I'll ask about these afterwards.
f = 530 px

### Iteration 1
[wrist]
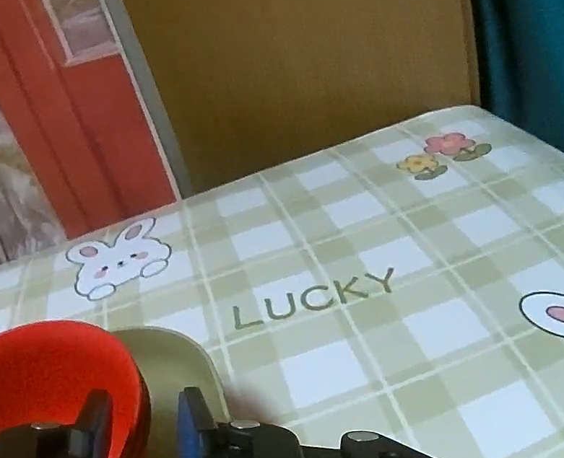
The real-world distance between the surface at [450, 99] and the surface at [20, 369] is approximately 45.0 cm.
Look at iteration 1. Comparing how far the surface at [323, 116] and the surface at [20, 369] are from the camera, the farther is the surface at [323, 116].
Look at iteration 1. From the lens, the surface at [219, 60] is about 44.2 cm away.

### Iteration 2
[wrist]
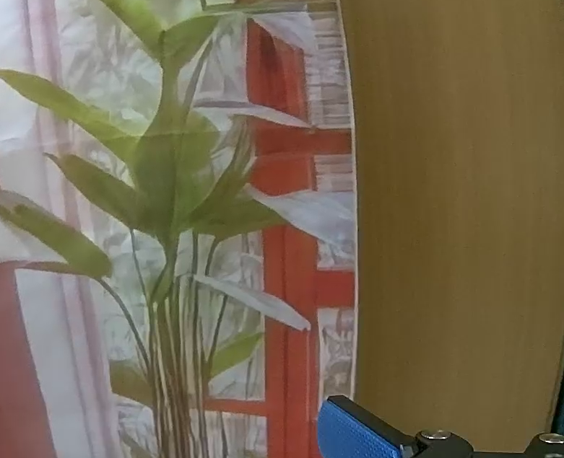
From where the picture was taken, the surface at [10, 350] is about 59.7 cm away.
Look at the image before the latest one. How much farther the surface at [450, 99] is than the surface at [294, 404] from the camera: 25.4 cm.
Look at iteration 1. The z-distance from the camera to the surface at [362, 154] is 43.9 cm.
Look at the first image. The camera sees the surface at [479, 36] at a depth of 47.6 cm.
